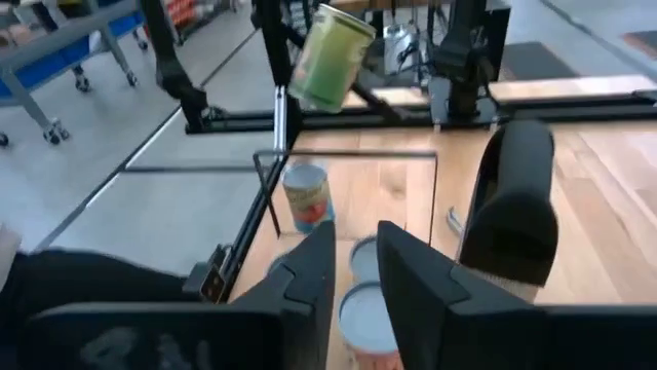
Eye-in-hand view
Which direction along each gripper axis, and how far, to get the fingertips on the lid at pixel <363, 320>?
0.7 in to the right, 5.7 in down, 4.7 in forward
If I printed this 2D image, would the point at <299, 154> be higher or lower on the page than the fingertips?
higher
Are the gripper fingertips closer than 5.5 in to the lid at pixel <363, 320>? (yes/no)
no
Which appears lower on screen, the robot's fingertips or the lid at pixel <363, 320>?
the lid at pixel <363, 320>
